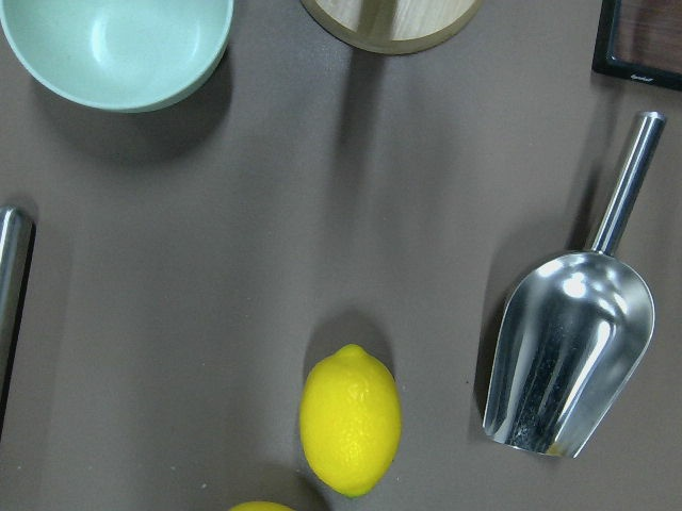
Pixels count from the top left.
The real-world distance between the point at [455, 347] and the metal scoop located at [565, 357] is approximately 7.2 cm.
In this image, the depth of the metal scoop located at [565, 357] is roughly 33.2 cm.
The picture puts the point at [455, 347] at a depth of 35.3 cm.
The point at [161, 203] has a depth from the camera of 34.3 cm.
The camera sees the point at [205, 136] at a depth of 34.6 cm.
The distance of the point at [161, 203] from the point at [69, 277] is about 8.0 cm.
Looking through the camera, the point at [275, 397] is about 34.5 cm away.
